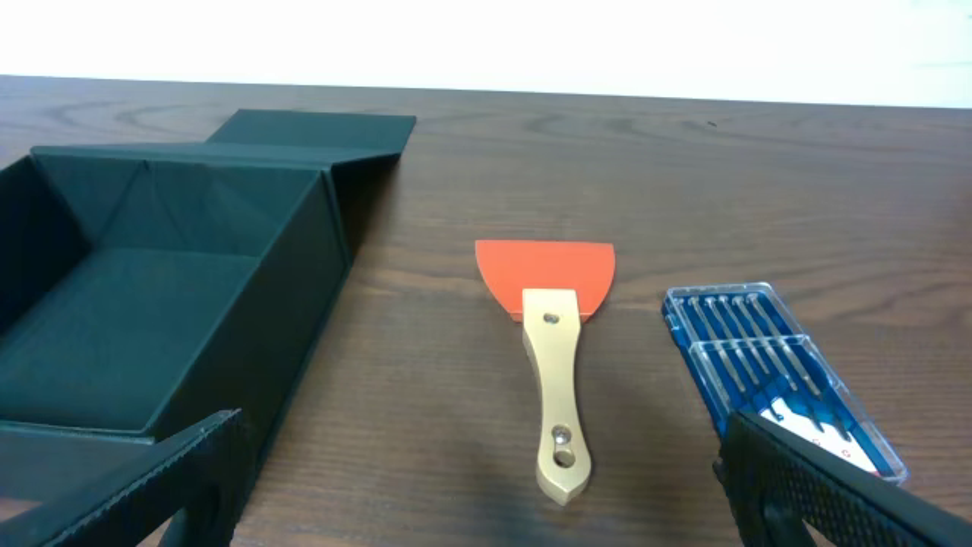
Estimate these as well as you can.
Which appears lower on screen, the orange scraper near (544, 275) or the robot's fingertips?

the robot's fingertips

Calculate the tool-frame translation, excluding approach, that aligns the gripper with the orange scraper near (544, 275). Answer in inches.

right: 1.6 in / down: 2.6 in

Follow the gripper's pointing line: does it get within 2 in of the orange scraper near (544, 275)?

no

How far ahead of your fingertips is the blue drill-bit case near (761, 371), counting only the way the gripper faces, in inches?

6.1 in

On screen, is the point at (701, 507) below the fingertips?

yes

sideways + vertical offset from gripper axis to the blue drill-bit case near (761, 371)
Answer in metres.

right: 0.155 m / down: 0.093 m

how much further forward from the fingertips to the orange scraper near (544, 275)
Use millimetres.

225 mm

